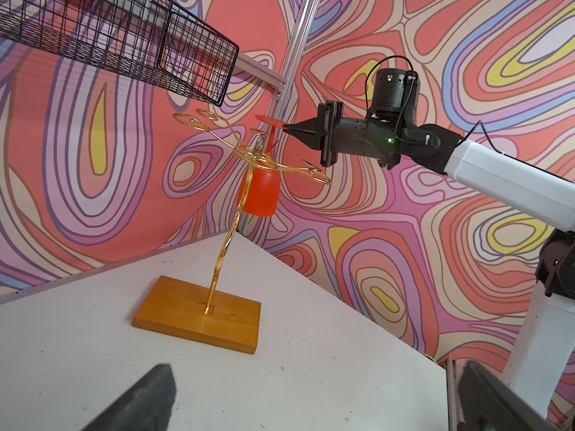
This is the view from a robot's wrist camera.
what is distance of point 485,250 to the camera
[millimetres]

654

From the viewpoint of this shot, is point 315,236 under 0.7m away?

No.

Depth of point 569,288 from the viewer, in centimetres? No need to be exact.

33

